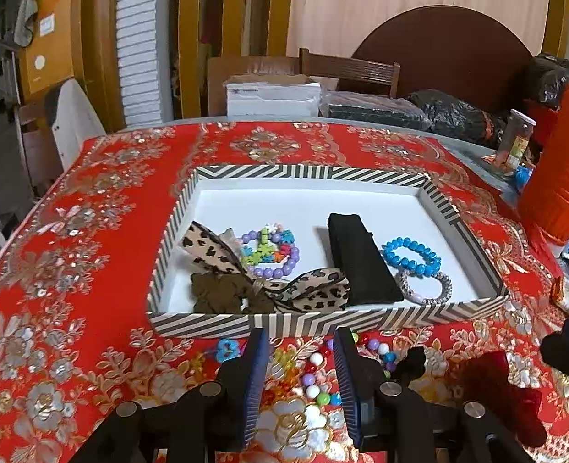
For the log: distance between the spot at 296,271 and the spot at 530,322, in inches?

11.3 in

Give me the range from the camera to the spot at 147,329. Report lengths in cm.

21.4 cm

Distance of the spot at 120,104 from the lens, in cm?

99.9 cm

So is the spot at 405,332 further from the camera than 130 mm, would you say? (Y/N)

Y

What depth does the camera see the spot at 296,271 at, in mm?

270 mm

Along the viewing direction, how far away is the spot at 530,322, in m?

0.222 m

